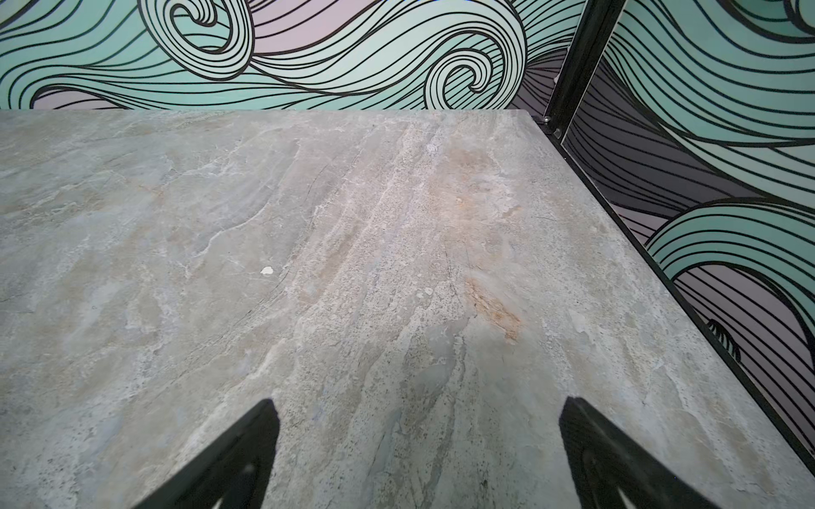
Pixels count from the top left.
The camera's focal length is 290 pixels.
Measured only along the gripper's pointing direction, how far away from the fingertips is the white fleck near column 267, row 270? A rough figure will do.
12 centimetres
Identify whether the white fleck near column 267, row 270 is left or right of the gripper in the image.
left
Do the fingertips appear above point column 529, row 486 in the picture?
yes
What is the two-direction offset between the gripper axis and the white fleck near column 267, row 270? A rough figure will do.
left: 11 centimetres and down: 2 centimetres
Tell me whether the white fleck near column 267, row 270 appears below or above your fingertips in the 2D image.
above
